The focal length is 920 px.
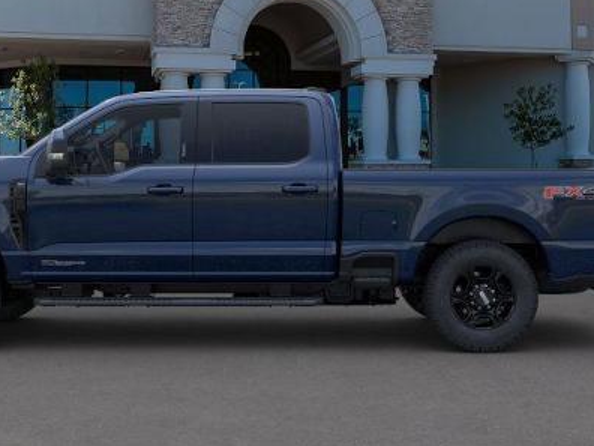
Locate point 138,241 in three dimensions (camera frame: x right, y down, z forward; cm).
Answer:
(-129, 15, 750)

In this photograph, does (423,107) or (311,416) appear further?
(423,107)

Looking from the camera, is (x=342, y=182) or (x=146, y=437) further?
(x=342, y=182)

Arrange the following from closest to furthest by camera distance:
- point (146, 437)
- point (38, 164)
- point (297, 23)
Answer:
1. point (146, 437)
2. point (38, 164)
3. point (297, 23)

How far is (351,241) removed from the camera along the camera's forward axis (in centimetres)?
752

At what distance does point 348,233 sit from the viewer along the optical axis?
7.51 metres

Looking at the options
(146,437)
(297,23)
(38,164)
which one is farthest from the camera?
(297,23)

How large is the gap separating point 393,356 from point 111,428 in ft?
9.20

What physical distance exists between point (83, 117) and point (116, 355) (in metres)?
1.96

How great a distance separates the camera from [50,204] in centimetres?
745

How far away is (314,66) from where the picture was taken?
37.7 metres

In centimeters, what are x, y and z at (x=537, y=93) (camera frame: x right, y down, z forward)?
(878, -471, 3375)

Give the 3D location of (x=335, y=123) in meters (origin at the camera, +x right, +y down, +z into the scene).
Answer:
(0.33, -0.84, 7.83)

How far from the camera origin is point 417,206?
7560 millimetres

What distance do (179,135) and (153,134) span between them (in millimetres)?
214

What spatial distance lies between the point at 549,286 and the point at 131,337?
12.0 feet

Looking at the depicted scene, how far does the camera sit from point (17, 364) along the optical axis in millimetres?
7043

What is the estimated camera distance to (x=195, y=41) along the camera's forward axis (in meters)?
28.1

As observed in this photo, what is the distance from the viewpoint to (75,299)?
7.57 m

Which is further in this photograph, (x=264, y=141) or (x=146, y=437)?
(x=264, y=141)

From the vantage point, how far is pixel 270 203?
7499mm

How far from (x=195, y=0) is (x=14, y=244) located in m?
21.8

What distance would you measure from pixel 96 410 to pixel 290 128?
3.10 m
